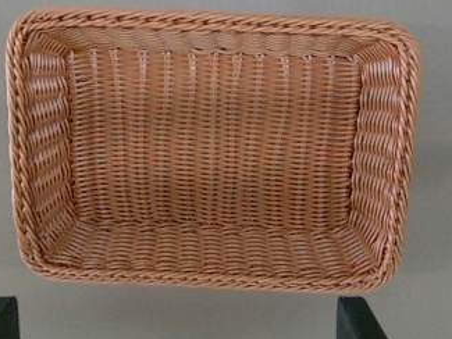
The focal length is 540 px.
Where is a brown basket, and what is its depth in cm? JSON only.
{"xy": [228, 150], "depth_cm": 52.1}
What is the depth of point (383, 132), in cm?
47.9
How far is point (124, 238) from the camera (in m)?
0.522
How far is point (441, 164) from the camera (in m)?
0.525
